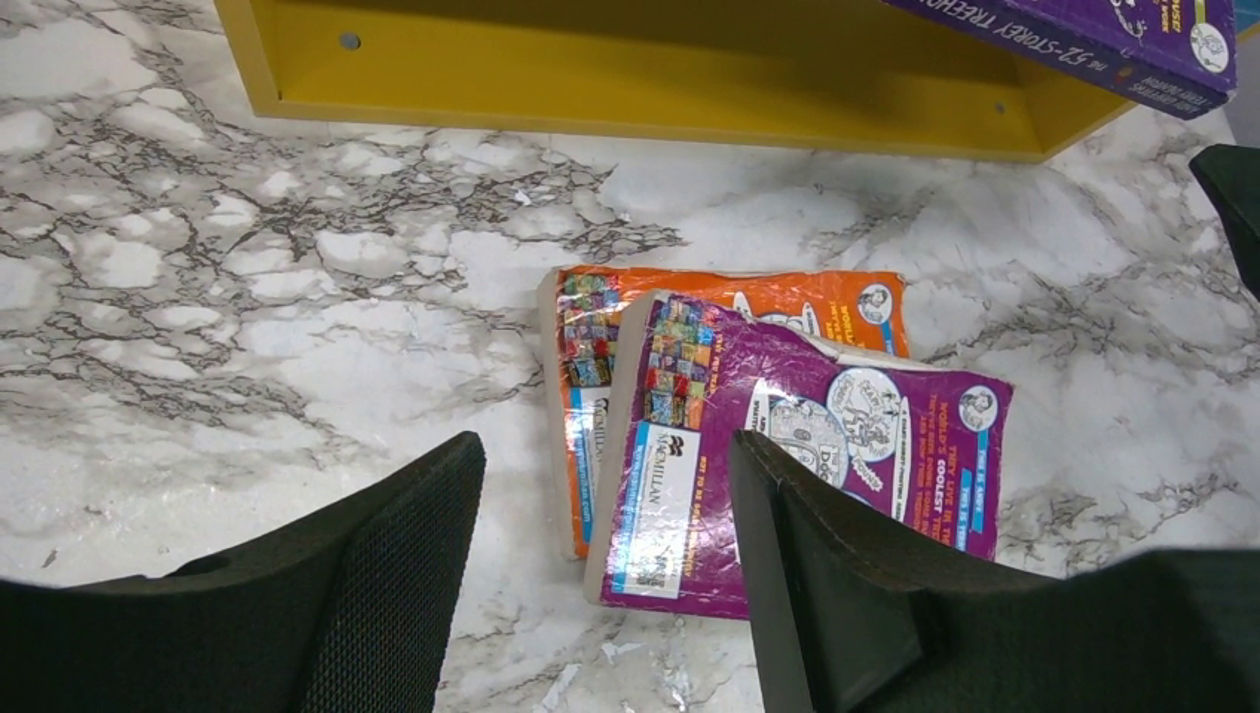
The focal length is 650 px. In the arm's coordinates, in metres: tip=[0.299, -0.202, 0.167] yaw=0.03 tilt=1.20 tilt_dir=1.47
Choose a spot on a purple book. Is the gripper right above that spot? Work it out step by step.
Purple book: pixel (890, 422)
Going straight down, the gripper lands at: (506, 504)
Offset right in the image ≈ 0.168 m
Offset up in the image ≈ 0.037 m
Image right, in the arm's axes = (cos(yaw), sin(yaw)) = (cos(0.03), sin(0.03)) = (1.000, 0.030)
Image up, in the arm's axes = (-sin(yaw), cos(yaw)) = (-0.030, 1.000)
Move = offset right × image right + offset up × image up = 0.168 × (1.000, 0.030) + 0.037 × (-0.030, 1.000) = (0.167, 0.042) m
Target = tip + move = (0.299, -0.202) + (0.167, 0.042) = (0.466, -0.160) m
Distance to move = √(0.167² + 0.042²) = 0.172 m
Lined up (within 0.02 m)? 0.172 ≥ 0.02, so no
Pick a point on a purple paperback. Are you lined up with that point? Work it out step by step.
Purple paperback: pixel (1147, 48)
Going straight down, the gripper lands at: (506, 504)
Offset right in the image ≈ 0.226 m
Offset up in the image ≈ 0.174 m
Image right, in the arm's axes = (cos(yaw), sin(yaw)) = (cos(0.03), sin(0.03)) = (1.000, 0.030)
Image up, in the arm's axes = (-sin(yaw), cos(yaw)) = (-0.030, 1.000)
Move = offset right × image right + offset up × image up = 0.226 × (1.000, 0.030) + 0.174 × (-0.030, 1.000) = (0.221, 0.181) m
Target = tip + move = (0.299, -0.202) + (0.221, 0.181) = (0.520, -0.021) m
Distance to move = √(0.221² + 0.181²) = 0.286 m
Lined up (within 0.02 m)? 0.286 ≥ 0.02, so no
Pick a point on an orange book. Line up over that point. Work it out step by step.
Orange book: pixel (837, 305)
Going straight down, the gripper lands at: (506, 504)
Offset right in the image ≈ 0.164 m
Offset up in the image ≈ 0.106 m
Image right, in the arm's axes = (cos(yaw), sin(yaw)) = (cos(0.03), sin(0.03)) = (1.000, 0.030)
Image up, in the arm's axes = (-sin(yaw), cos(yaw)) = (-0.030, 1.000)
Move = offset right × image right + offset up × image up = 0.164 × (1.000, 0.030) + 0.106 × (-0.030, 1.000) = (0.161, 0.111) m
Target = tip + move = (0.299, -0.202) + (0.161, 0.111) = (0.460, -0.091) m
Distance to move = √(0.161² + 0.111²) = 0.196 m
Lined up before the move (within 0.02 m)? 0.196 ≥ 0.02, so no
